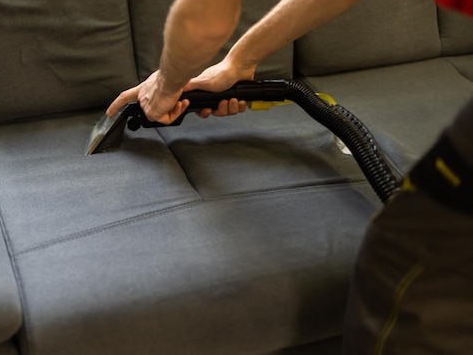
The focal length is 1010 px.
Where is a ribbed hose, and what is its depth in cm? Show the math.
Location: (350, 139)
Endpoints: (293, 81), (398, 190)
Apparent span = √((398 - 293)² + (190 - 81)²) = 151 px
Actual span ≈ 27.0 cm
Depth = focal length × actual span / apparent span = 1010 × 27.0 / 151 = 180.6 cm
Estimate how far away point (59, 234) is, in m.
1.641
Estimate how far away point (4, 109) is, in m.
1.906
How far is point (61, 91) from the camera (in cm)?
194.2
